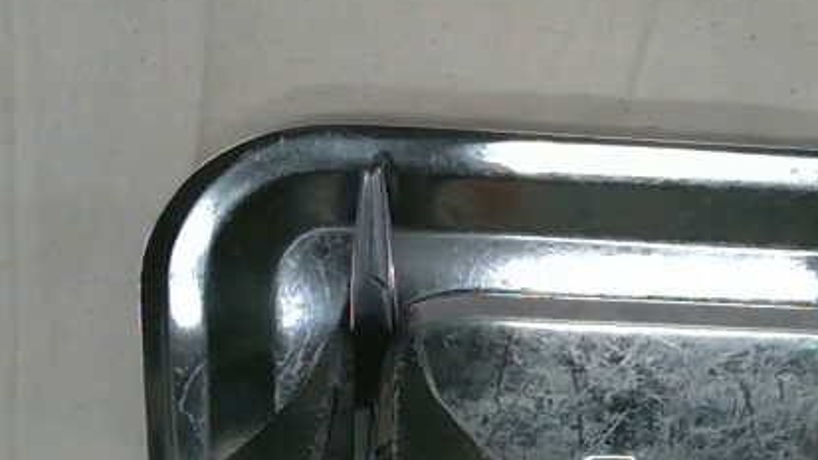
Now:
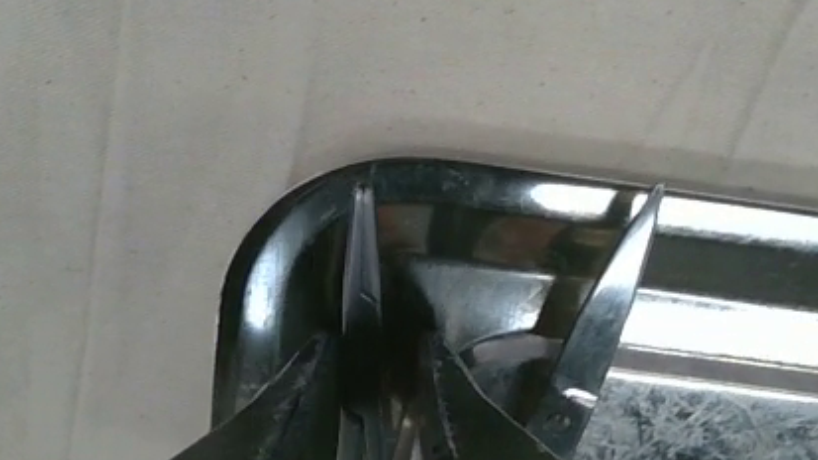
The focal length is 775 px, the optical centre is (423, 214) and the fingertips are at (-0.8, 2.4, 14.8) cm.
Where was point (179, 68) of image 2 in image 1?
[76, 55]
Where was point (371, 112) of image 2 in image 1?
[271, 82]
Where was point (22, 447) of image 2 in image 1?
out of view
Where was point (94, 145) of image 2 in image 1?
[1, 140]
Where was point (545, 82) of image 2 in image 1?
[439, 39]
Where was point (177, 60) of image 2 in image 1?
[73, 48]
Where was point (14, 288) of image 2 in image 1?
out of view
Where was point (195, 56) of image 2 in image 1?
[90, 42]
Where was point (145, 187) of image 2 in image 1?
[57, 176]
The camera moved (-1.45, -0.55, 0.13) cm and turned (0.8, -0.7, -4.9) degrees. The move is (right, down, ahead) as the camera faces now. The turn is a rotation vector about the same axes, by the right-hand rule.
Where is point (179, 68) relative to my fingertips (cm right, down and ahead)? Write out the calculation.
Match in image 1: (76, 55)
Lens distortion: small
With the camera's turn undone = (76, 55) rotated by (-0.8, 0.7, 4.9) degrees = (103, 39)
Parallax in x = 103 - 179 = -76 px
Pixels from centre = 103 - 423 = -320 px
Depth = (focal length * move right - pixels from centre * move ahead) / parallax = (775 * (-1.45) - (-320) * 0.13) / (-76) = (-1123.75 - (-41.6)) / (-76) = -1082.15 / (-76) = 14.2 cm
Right of the camera = (x - centre x) * depth / focal length = (179 - 423) * 14.2 / 775 = -4.5 cm
Down from the camera = (y - centre y) * depth / focal length = (68 - 214) * 14.2 / 775 = -2.7 cm
Offset = (right, down, depth) - fingertips = (-4.5, -2.7, 14.2) - (-0.8, 2.4, 14.8) = (-3.7, -5.1, -0.6) cm
Between the fingers? no
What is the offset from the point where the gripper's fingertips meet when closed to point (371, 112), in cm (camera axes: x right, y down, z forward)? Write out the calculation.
Match in image 1: (271, 82)
Lens distortion: small
With the camera's turn undone = (271, 82) rotated by (-0.8, 0.7, 4.9) degrees = (292, 81)
Parallax in x = 292 - 371 = -79 px
Pixels from centre = 292 - 423 = -131 px
Depth = (focal length * move right - pixels from centre * move ahead) / parallax = (775 * (-1.45) - (-131) * 0.13) / (-79) = (-1123.75 - (-17.03)) / (-79) = -1106.72 / (-79) = 14.0 cm
Right of the camera = (x - centre x) * depth / focal length = (371 - 423) * 14.0 / 775 = -0.9 cm
Down from the camera = (y - centre y) * depth / focal length = (112 - 214) * 14.0 / 775 = -1.8 cm
Offset = (right, down, depth) - fingertips = (-0.9, -1.8, 14.0) - (-0.8, 2.4, 14.8) = (-0.1, -4.2, -0.8) cm
Between the fingers? no
